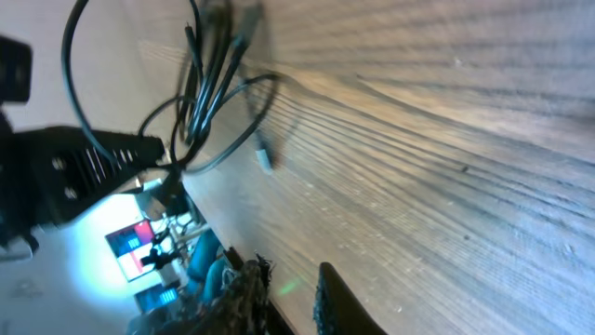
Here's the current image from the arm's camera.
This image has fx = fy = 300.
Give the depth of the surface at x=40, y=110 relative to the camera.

I'd say 68.9 cm.

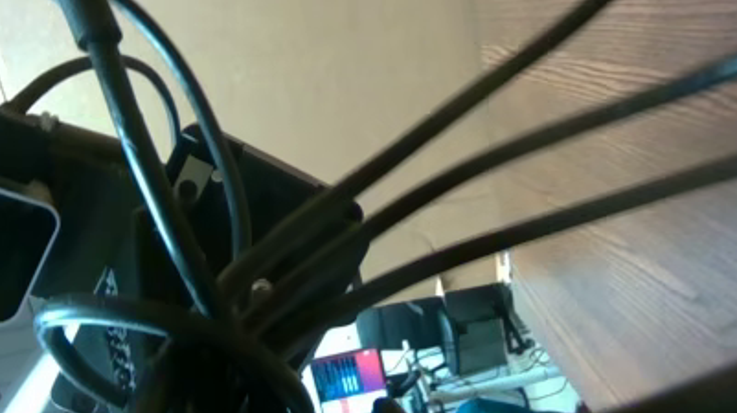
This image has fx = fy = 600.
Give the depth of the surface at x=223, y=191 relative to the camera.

I'd say 18.4 cm.

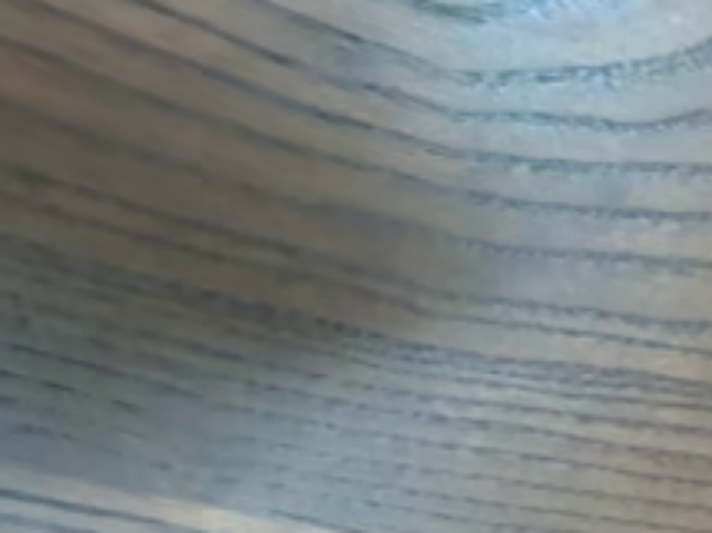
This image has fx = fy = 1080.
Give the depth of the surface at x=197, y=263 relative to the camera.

I'd say 18.8 cm.

